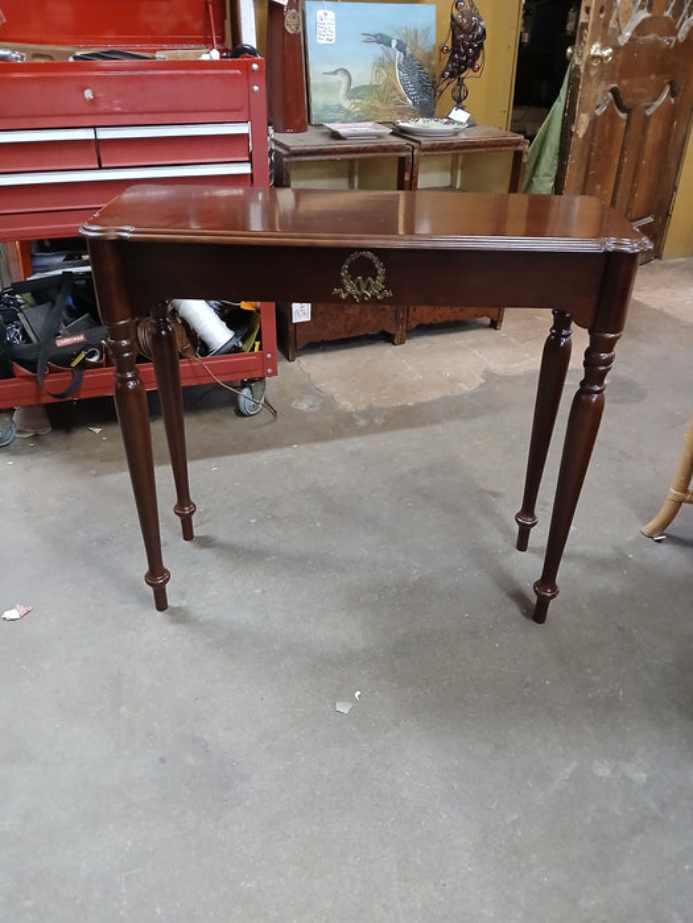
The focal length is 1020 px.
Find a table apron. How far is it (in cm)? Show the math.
Location: (374, 277)
Endpoints: (93, 241), (599, 281)
Span in the image = √((599 - 93)² + (281 - 241)²) = 508 px
True span ≈ 78.3 cm
Distance = focal length · true span / span in the image = 1020 · 78.3 / 508 = 157.2 cm
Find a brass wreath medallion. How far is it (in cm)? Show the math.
Location: (361, 282)
Endpoints: (339, 276), (391, 292)
Span in the image = √((391 - 339)² + (292 - 276)²) = 54 px
True span ≈ 8.3 cm
Distance = focal length · true span / span in the image = 1020 · 8.3 / 54 = 156.8 cm
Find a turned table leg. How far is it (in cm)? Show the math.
Location: (131, 404)
Endpoints: (104, 240), (163, 609)
Span in the image = √((163 - 104)² + (609 - 240)²) = 374 px
True span ≈ 60.9 cm
Distance = focal length · true span / span in the image = 1020 · 60.9 / 374 = 166.1 cm
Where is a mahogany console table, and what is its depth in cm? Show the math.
Location: (363, 269)
Endpoints: (98, 289), (625, 309)
Span in the image = √((625 - 98)² + (309 - 289)²) = 527 px
True span ≈ 81.6 cm
Distance = focal length · true span / span in the image = 1020 · 81.6 / 527 = 157.9 cm
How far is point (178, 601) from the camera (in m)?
1.94
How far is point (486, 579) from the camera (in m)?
2.01
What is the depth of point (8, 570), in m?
2.01
